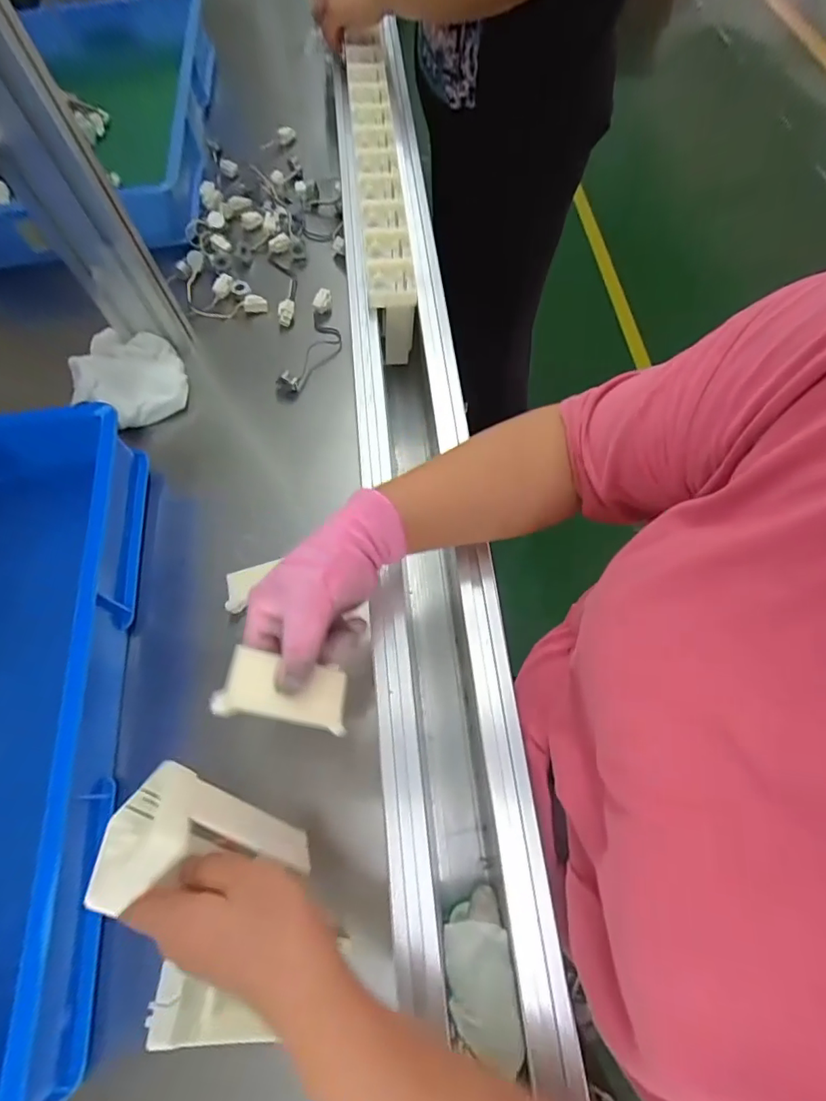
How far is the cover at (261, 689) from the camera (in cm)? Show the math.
Edge pixels: (212, 697), (344, 719)
Actual size ≈ 8.1 cm
Size in pixels = √((344 - 212)² + (719 - 697)²) = 134 px
Focal length ≈ 510 px
Depth = focal length × actual size / size in pixels = 510 × 8.1 / 134 = 30.8 cm
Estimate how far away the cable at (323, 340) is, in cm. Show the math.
Edge pixels: (330, 290), (281, 399)
Actual size ≈ 16.2 cm
Size in pixels = √((330 - 281)² + (399 - 290)²) = 120 px
Depth = focal length × actual size / size in pixels = 510 × 16.2 / 120 = 68.8 cm
